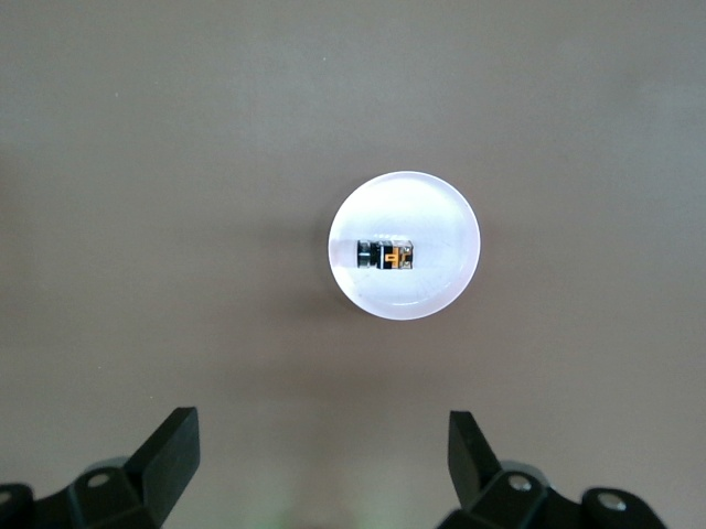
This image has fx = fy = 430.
The photo places the spot at (159, 150) at a depth of 50.3 cm.
The spot at (538, 107) appears at a camera distance of 50.1 cm.
Weighing the spot at (237, 33) against the spot at (274, 287) for camera distance, the nearer is the spot at (237, 33).
Relative to the camera, the spot at (624, 293) sits at a depth of 56.2 cm.
